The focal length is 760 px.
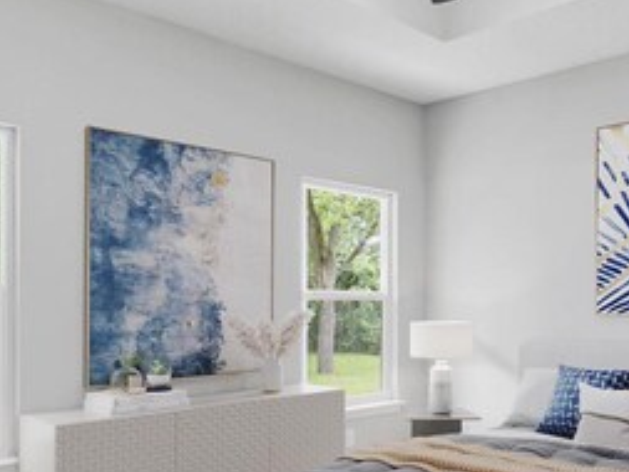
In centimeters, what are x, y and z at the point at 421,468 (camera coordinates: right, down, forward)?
(42, 91, 285)

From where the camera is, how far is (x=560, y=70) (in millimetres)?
4732

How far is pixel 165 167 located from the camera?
162 inches

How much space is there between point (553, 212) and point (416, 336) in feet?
3.87

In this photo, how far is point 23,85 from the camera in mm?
3676

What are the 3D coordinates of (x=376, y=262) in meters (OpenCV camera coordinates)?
(0.46, 0.20, 5.38)

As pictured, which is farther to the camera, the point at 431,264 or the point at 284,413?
the point at 431,264

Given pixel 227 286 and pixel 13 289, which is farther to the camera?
pixel 227 286

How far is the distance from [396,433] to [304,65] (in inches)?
98.8

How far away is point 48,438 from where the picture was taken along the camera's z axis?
3.26 metres

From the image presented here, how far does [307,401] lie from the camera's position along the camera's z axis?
4.21m

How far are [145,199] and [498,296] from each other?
239 cm

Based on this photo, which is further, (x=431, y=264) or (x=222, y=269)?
(x=431, y=264)

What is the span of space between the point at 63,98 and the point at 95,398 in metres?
1.42

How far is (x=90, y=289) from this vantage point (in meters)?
3.80

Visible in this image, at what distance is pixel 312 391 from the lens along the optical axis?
4323 millimetres

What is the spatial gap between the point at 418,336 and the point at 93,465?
213cm

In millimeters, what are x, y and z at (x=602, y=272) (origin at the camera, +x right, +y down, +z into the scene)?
(1735, 220, 4389)

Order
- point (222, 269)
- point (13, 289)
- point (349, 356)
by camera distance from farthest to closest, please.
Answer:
point (349, 356)
point (222, 269)
point (13, 289)

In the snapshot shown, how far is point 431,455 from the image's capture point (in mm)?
2988

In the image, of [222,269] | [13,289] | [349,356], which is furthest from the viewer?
[349,356]

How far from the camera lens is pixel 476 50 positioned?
4386 millimetres

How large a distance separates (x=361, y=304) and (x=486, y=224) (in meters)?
1.02
